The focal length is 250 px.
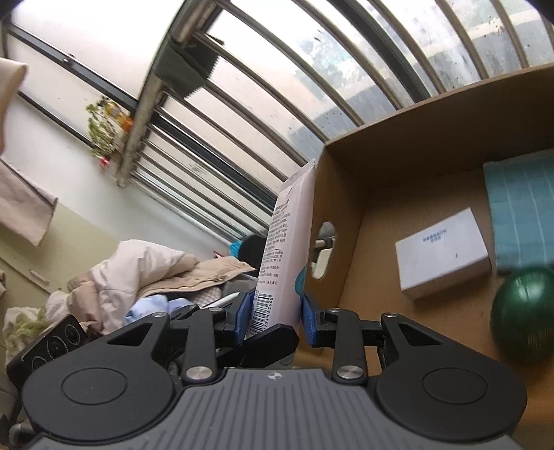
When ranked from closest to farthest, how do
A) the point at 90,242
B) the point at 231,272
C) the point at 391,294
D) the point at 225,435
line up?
the point at 225,435 → the point at 391,294 → the point at 231,272 → the point at 90,242

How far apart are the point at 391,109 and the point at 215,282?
0.622 m

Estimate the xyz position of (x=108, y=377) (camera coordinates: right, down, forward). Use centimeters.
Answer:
(-4.0, 3.4, 4.6)

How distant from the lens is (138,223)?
129.9 centimetres

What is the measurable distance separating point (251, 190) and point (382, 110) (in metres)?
0.590

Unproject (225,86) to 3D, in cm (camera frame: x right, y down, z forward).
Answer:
(-13.7, -41.6, 61.5)

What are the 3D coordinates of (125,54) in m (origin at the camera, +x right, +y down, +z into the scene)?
(-0.533, -0.652, 0.630)

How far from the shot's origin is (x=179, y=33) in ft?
1.451

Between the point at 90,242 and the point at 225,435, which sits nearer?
the point at 225,435

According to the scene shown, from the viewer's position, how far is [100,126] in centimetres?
91.9

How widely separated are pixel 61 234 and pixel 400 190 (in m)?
1.076

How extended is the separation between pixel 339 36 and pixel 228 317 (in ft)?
1.813

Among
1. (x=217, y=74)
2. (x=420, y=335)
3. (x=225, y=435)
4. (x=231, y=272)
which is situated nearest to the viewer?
(x=225, y=435)

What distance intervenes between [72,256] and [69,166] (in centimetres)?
68.1

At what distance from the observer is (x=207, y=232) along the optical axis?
1.519 m

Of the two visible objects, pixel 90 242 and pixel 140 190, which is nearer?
pixel 90 242

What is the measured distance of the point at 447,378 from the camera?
0.048 meters

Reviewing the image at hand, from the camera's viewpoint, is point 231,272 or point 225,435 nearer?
point 225,435

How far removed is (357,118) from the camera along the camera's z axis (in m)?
0.570

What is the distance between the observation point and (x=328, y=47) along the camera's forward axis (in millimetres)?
445

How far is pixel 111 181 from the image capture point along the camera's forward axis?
1.236 metres

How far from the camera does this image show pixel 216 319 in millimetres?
96

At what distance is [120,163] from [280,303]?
1281 mm
